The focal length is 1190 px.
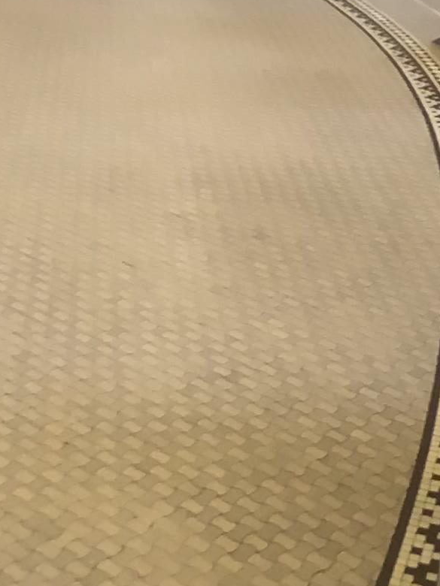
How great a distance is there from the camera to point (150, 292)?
10.6 ft

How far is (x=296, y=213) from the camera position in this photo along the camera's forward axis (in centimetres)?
372

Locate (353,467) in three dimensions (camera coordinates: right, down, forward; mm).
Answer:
(279, 361, 2561)

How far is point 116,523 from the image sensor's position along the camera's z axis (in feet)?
7.83

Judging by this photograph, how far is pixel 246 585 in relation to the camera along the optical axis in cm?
224

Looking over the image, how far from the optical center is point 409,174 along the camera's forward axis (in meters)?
4.04

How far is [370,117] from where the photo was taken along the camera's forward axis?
14.8 feet

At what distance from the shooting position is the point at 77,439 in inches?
103

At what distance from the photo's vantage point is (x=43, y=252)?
11.2 ft

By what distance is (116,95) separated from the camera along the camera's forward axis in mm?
4671
